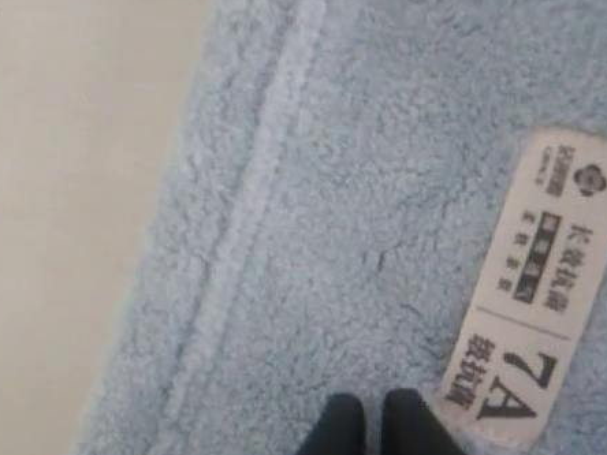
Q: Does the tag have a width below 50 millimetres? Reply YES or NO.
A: YES.
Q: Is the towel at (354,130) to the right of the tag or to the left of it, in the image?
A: left
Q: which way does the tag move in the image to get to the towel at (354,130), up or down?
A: up
